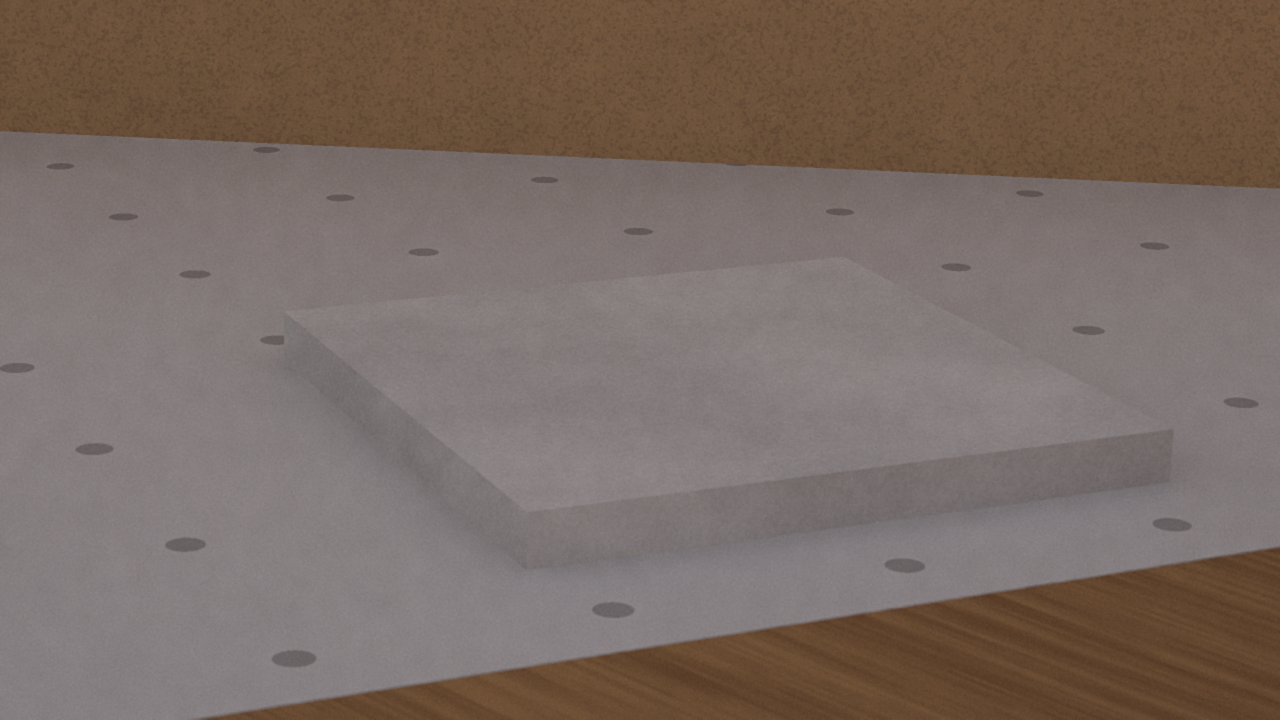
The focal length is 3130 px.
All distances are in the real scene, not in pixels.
Query: Between the point at (194, 109) and the point at (614, 280), what's the distance?
Result: About 15.0 cm.
Query: How far from the camera would you say the point at (955, 288) is?
Result: About 52.7 cm.
Query: Not the pixel distance, the real one: how far is the point at (1233, 476) from the point at (37, 42)?
Result: About 28.0 cm.
Query: Range to the point at (1233, 476)?
Result: About 43.7 cm.
